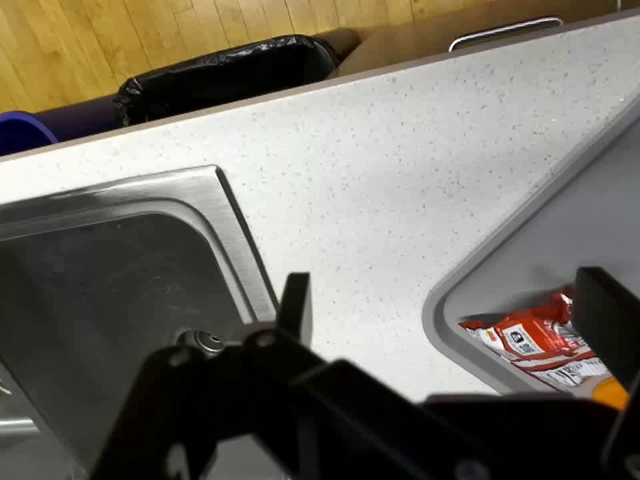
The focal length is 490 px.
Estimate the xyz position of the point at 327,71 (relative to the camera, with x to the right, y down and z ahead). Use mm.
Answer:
(11, -258, 748)

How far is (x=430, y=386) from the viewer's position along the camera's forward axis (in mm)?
515

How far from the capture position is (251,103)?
41.2cm

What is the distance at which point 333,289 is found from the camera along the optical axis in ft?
1.59

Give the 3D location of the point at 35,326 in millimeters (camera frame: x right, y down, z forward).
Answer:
(-334, 102, 597)

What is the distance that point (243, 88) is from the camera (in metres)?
0.87

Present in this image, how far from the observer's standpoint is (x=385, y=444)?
0.253ft

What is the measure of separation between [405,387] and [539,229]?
226 millimetres

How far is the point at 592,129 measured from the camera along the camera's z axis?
0.36 metres

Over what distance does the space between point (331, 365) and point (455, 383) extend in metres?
0.45

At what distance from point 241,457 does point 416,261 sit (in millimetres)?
397

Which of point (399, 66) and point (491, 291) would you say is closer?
point (399, 66)

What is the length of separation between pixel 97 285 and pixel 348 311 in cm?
28.7

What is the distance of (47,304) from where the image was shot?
59.0 centimetres

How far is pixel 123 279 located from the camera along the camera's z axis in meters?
0.55

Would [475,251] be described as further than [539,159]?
Yes

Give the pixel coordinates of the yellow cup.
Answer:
(611, 394)

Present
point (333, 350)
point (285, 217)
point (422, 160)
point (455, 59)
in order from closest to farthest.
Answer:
1. point (455, 59)
2. point (422, 160)
3. point (285, 217)
4. point (333, 350)
